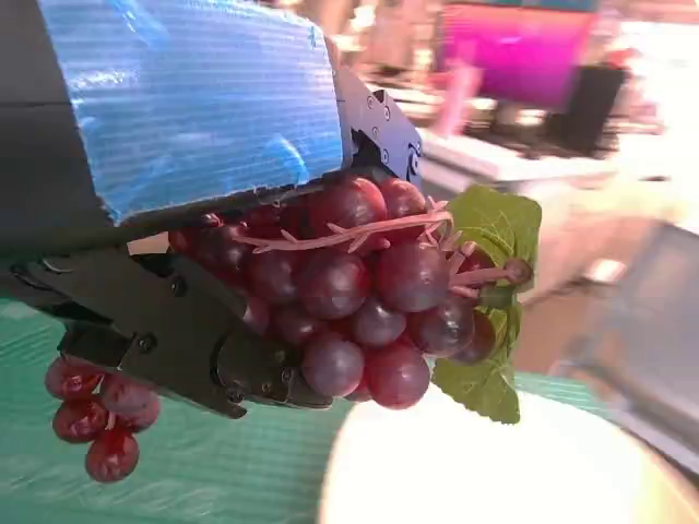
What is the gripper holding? The gripper is holding a bunch of dark red grapes.
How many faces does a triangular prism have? A triangular prism has five faces.
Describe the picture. A black gripper with blue tape holds a bunch of red grapes with a green leaf above a green surface with a round white object, in front of a blurry, brightly lit room.
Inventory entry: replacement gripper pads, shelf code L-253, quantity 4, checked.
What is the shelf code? L-253
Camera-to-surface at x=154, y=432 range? ~12.0 in
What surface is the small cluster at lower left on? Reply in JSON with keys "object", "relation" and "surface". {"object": "small grape cluster", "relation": "on", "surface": "green surface"}
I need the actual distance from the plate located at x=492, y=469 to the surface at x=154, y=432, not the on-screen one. ~9.8 in
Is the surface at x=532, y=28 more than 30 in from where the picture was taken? yes
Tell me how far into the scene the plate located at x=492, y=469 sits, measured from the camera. ~12.5 in
